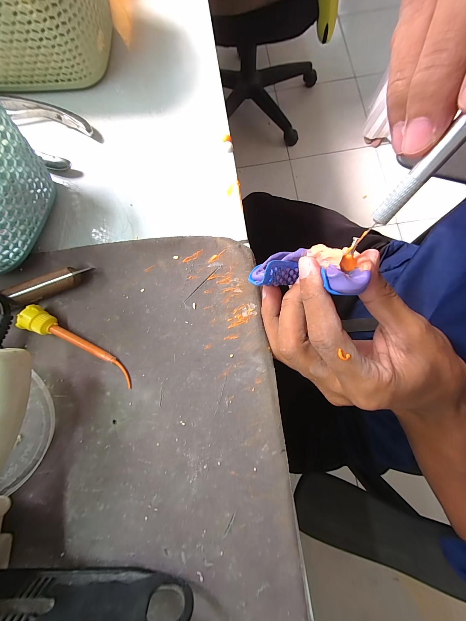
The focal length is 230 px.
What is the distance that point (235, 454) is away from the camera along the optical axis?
0.496ft

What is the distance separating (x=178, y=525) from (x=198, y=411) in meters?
0.07

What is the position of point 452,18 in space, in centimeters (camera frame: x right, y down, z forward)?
(6.4, -8.6, 6.7)

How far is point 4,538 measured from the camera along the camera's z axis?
0.14 m

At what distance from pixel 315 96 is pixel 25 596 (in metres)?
1.67

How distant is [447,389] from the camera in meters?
0.14

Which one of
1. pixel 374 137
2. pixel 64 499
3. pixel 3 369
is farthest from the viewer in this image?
pixel 374 137

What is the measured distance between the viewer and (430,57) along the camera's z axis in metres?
0.07

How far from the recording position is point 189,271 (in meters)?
0.18

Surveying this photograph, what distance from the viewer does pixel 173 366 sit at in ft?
0.54

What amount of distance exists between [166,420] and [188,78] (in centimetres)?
29.5

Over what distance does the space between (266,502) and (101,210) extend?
25.0 centimetres

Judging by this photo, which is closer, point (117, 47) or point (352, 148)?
point (117, 47)

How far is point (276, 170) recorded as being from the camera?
1053 mm

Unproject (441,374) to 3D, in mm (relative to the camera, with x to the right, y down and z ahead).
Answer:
(124, 38, 135)

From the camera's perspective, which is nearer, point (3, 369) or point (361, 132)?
point (3, 369)

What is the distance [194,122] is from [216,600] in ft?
1.14

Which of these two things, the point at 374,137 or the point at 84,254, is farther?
the point at 374,137

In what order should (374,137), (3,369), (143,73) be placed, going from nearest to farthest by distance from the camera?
(3,369) < (143,73) < (374,137)

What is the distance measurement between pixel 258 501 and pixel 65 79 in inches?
14.21

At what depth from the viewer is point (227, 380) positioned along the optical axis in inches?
6.29

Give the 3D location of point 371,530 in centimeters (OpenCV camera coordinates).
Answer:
(15.8, 25.1, 26.0)

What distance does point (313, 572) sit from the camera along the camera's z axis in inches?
20.12
